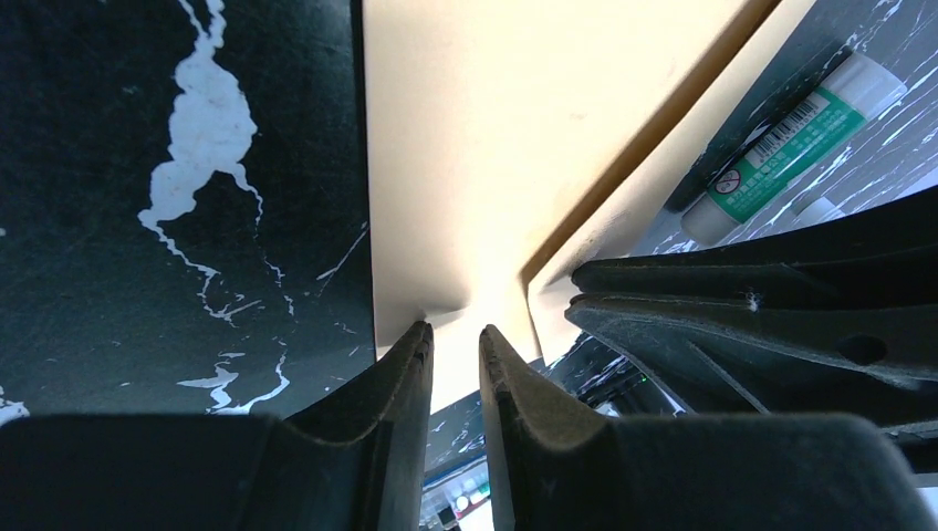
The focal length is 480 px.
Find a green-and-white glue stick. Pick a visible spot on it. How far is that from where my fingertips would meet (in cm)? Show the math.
Where the fingertips would meet: pixel (452, 327), depth: about 14.9 cm
Green-and-white glue stick: pixel (861, 87), depth: about 14.5 cm
Ahead = object depth - fingertip depth = 14.5 - 14.9 = -0.4 cm
Right of the fingertips: about 12.6 cm
Down from the fingertips: about -7.4 cm
Total distance = sqrt(ahead^2 + right^2 + down^2) = sqrt((-0.4)^2 + 12.6^2 + (-7.4)^2) = 14.6 cm
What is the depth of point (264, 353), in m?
0.12
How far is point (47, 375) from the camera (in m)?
0.09
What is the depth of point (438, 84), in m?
0.08
